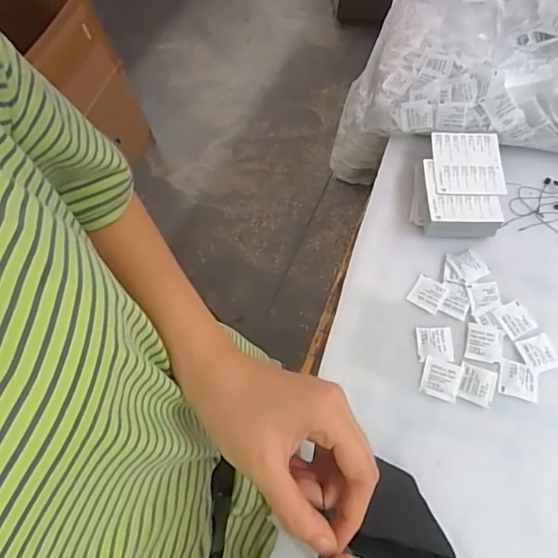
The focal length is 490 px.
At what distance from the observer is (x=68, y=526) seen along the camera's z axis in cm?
23.7

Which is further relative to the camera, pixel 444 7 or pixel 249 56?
pixel 249 56

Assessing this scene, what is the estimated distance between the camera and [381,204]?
0.67 m

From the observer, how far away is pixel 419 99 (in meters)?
0.66

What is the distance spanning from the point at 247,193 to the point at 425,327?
115.5cm

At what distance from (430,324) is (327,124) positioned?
129.4 centimetres

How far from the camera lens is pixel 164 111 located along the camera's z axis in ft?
5.96

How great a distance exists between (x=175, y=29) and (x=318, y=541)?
221.5 centimetres

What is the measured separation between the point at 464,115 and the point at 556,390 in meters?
0.37

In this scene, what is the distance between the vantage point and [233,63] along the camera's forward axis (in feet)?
6.65

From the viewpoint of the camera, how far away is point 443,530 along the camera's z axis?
1.603 ft

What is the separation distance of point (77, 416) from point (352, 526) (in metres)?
0.15

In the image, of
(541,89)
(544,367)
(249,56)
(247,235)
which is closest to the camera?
(544,367)

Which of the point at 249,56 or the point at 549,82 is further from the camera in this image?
the point at 249,56

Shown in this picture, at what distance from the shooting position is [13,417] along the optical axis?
7.82 inches

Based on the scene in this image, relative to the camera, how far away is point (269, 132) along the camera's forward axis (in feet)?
5.62

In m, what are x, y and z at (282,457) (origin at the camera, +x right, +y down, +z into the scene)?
(0.004, 0.091, 0.272)

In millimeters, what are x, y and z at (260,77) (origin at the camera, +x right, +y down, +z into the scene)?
(-75, -862, 1970)

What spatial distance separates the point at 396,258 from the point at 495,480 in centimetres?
26.7

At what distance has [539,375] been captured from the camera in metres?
0.55

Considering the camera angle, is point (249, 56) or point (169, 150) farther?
point (249, 56)

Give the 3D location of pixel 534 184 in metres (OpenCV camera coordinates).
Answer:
(0.364, -0.138, 0.655)

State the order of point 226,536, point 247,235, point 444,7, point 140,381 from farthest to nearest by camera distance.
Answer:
point 247,235 → point 444,7 → point 226,536 → point 140,381
